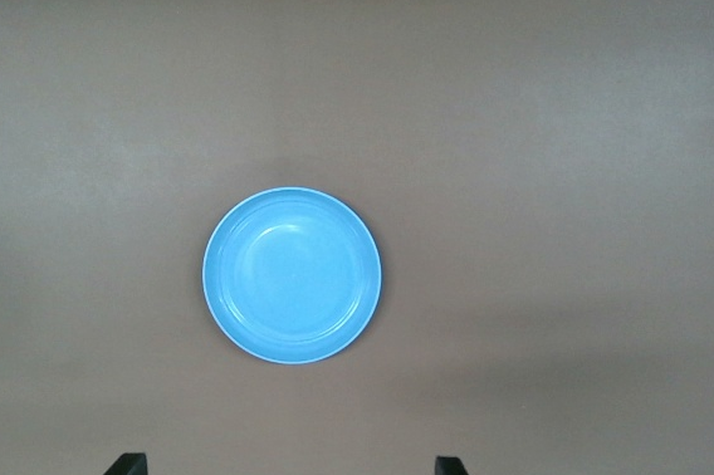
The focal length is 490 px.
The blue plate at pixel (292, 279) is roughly 19.9 centimeters across.
